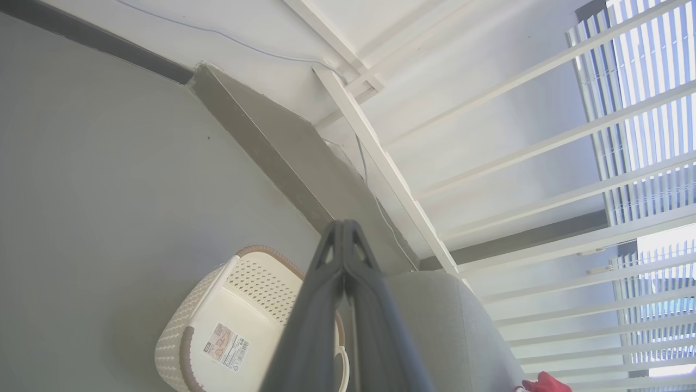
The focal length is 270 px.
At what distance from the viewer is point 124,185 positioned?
1.481 feet

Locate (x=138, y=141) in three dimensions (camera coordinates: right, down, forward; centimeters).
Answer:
(-41.6, -13.0, 49.9)

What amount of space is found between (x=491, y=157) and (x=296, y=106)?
2.536ft

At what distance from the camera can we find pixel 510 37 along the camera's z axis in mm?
801

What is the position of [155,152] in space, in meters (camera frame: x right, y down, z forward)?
(-0.396, -0.113, 0.520)

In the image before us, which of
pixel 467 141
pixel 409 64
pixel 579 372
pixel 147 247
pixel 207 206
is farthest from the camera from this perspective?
pixel 579 372

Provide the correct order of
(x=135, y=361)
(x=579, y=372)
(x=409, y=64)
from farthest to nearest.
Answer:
(x=579, y=372)
(x=409, y=64)
(x=135, y=361)

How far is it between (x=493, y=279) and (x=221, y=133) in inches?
50.73

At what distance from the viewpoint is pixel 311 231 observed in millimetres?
841

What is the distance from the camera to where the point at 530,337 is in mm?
1339

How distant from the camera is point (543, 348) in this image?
4.473 ft

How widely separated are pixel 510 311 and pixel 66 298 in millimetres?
1533

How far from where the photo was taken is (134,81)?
0.533 meters

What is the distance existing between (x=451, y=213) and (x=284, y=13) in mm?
1028

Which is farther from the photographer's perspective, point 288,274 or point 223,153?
point 223,153

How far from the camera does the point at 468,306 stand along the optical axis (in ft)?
2.228

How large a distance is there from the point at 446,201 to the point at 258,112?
87.7 cm

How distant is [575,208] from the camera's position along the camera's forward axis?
1.114 metres

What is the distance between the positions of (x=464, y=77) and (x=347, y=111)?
461 millimetres

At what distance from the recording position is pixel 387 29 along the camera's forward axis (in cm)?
64.5

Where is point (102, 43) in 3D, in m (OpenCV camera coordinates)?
(-0.488, -0.324, 0.480)

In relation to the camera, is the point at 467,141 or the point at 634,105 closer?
the point at 634,105

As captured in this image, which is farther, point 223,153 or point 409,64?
point 409,64
